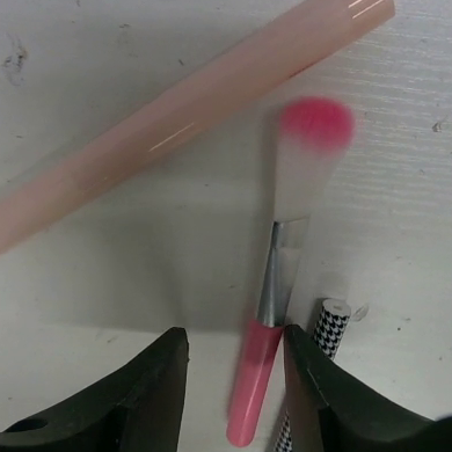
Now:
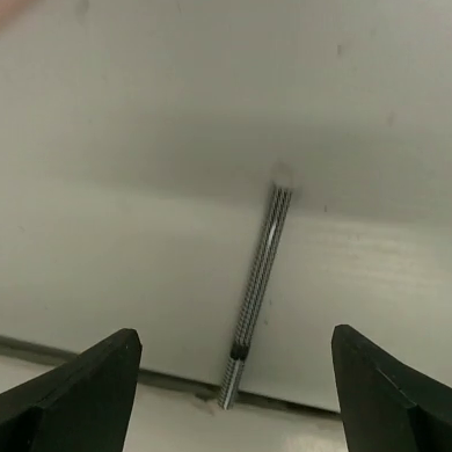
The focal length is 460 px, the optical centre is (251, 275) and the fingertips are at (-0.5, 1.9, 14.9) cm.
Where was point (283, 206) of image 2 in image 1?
[331, 333]
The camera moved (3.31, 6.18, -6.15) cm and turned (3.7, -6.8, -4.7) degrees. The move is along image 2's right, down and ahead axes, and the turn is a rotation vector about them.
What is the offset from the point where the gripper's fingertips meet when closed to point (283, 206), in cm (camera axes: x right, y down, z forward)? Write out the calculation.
Same point in image 1: (331, 333)
Lens distortion: small
Corrected for the turn = (331, 333) rotated by (-3.7, 6.8, 4.7) degrees = (383, 374)
Shift in y = 374 - 206 = 168 px
Pixels from centre = 374 - 275 = 99 px
Depth = (focal length * move down - pixels from centre * move ahead) / shift = (460 * 6.18 - 99 * (-6.15)) / 168 = (2842.8 - (-608.85)) / 168 = 3451.65 / 168 = 20.5 cm
Right of the camera = (x - centre x) * depth / focal length = (283 - 251) * 20.5 / 460 = 1.4 cm
Down from the camera = (y - centre y) * depth / focal length = (206 - 275) * 20.5 / 460 = -3.1 cm
From the fingertips = (right, down, depth) - fingertips = (1.4, -3.1, 20.5) - (-0.5, 1.9, 14.9) = (1.9, -5.0, 5.6) cm
Between the fingers? no
